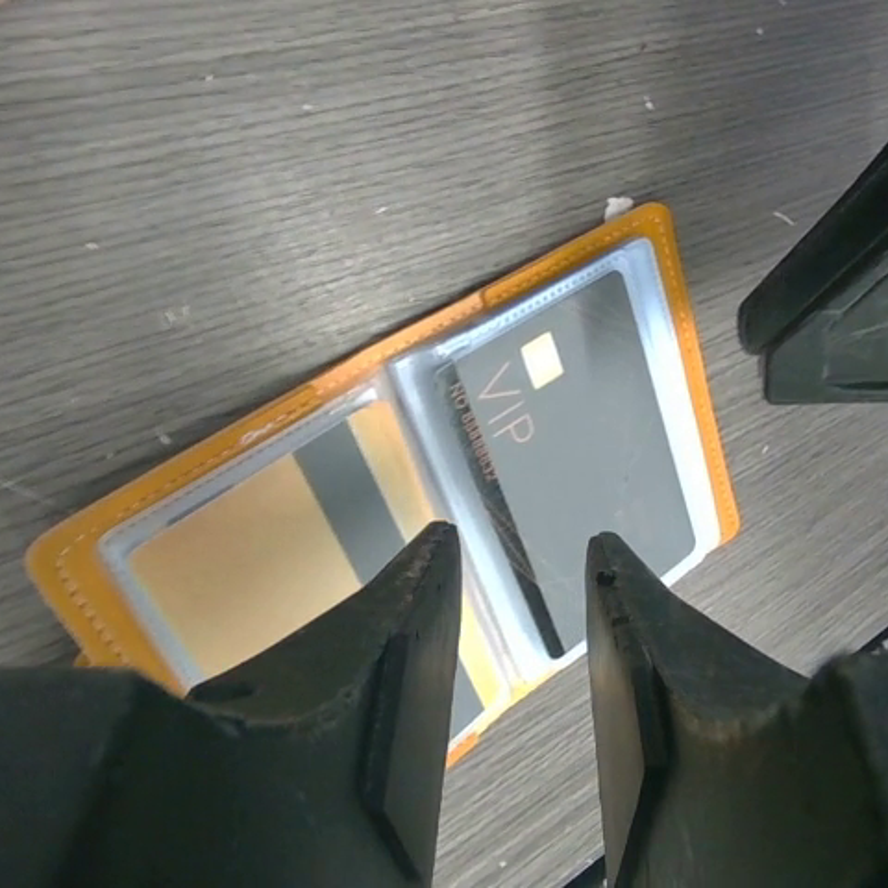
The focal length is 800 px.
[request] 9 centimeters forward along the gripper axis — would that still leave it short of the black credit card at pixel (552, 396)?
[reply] no
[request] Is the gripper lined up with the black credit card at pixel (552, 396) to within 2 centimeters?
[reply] yes
